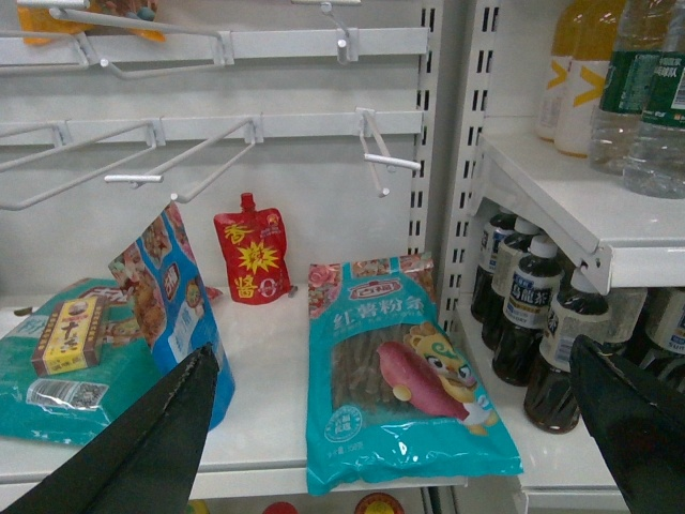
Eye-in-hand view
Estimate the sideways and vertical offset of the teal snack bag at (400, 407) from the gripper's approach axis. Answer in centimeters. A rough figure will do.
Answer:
right: 4 cm, then down: 27 cm
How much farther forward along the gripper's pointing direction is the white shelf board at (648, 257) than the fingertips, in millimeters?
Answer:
192 mm
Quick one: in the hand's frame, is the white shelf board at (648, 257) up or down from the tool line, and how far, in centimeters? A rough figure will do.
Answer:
down: 8 cm
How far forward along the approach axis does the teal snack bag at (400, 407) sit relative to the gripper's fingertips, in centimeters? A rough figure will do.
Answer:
23 cm
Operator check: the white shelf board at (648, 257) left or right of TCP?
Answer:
right
